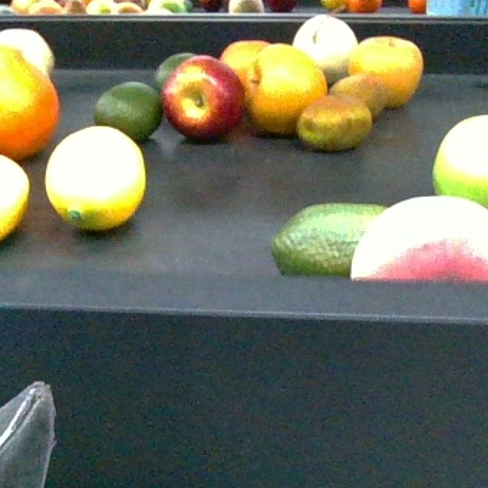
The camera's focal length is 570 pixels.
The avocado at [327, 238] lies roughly 213 millimeters from the fingertips.
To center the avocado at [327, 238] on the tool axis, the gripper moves 41 millimeters to the right and 65 millimeters down.
